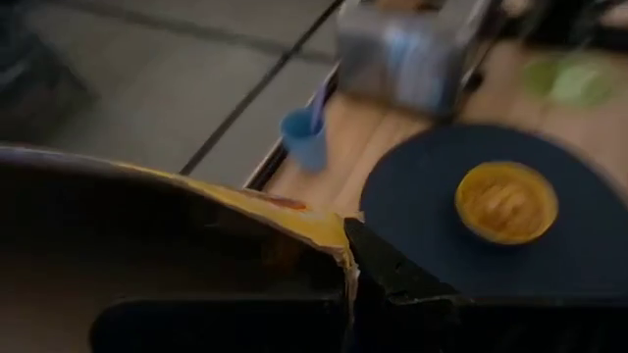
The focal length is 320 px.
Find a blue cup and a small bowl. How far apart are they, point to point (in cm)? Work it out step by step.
Blue cup: at (295, 127), depth ≈ 55.4 cm
Small bowl: at (489, 170), depth ≈ 47.0 cm
Offset in the image plane ≈ 30.3 cm
Depth offset = 55.4 - 47.0 = 8.4 cm
Total distance = sqrt(offset in the image plane^2 + depth offset^2) = sqrt(30.3^2 + 8.4^2) = 31.4 cm
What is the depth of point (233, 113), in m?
2.03
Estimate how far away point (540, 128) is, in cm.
55.6
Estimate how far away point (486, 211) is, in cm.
44.4
